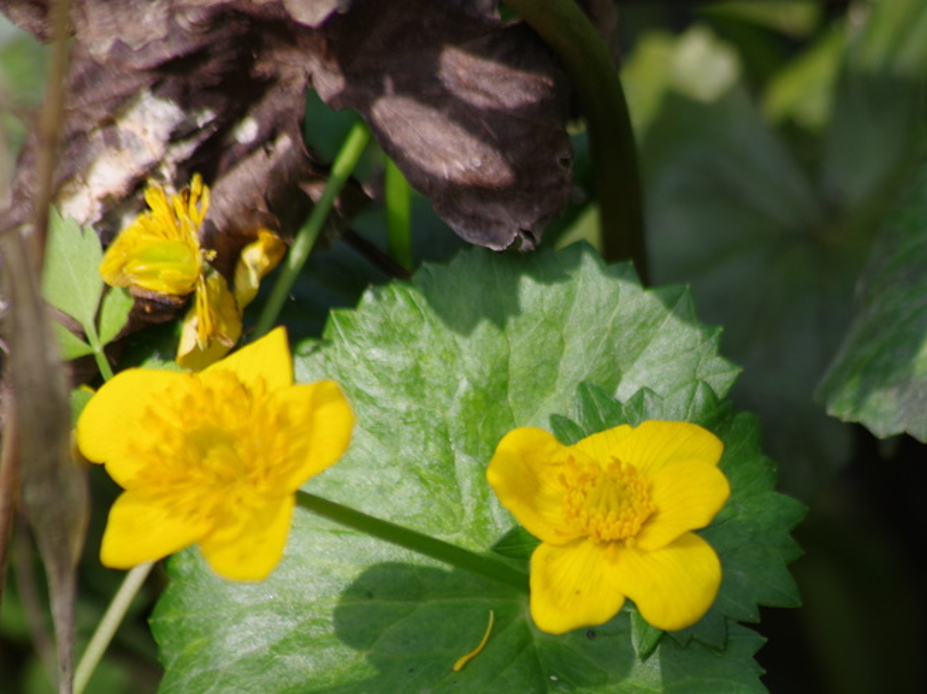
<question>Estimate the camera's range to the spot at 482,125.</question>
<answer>254 mm</answer>
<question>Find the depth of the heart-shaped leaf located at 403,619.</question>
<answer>246 mm</answer>
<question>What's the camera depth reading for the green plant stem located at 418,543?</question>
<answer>235 mm</answer>
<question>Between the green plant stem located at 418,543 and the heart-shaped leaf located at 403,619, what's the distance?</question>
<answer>17 mm</answer>
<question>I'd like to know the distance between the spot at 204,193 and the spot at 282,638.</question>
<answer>71 mm</answer>
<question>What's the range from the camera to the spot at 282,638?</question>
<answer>246 mm</answer>
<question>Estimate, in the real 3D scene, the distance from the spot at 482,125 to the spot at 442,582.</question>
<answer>72 mm</answer>
